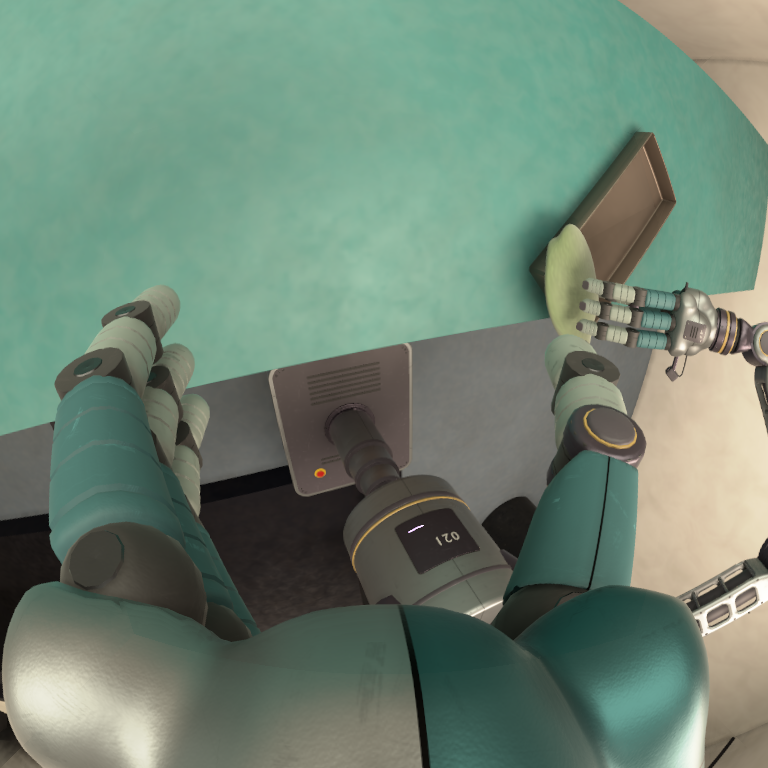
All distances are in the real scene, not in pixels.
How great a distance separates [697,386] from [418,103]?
3.03 metres

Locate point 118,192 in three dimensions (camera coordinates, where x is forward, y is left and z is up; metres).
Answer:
(0.355, 0.353, 0.254)

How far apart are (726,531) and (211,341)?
3.64 metres

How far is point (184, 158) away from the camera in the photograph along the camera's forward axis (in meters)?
0.37

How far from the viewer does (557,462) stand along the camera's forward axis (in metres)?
0.14

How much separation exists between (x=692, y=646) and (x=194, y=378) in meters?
0.60

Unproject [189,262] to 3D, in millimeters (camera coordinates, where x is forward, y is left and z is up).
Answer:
(441, 267, 167)

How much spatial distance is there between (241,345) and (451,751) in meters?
0.56

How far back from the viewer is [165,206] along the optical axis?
39.3 cm

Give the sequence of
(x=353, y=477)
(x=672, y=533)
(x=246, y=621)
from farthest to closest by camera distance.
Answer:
(x=672, y=533) → (x=353, y=477) → (x=246, y=621)

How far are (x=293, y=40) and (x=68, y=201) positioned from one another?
375 mm

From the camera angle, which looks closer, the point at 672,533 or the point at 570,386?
the point at 570,386

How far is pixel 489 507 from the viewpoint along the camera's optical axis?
8.514 ft

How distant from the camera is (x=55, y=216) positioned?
32.6 centimetres

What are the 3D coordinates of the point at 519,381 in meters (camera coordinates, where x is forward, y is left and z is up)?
(2.072, -0.795, 0.015)

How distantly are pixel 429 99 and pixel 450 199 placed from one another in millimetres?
169

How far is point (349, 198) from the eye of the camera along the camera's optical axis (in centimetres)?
48.2

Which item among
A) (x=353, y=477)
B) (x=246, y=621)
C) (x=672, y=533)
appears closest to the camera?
(x=246, y=621)

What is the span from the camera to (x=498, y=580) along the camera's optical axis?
2.137 ft

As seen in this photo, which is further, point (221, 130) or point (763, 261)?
point (763, 261)

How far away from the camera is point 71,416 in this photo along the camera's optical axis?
0.243ft

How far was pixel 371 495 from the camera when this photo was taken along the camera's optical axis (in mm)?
899

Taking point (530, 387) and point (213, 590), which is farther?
point (530, 387)
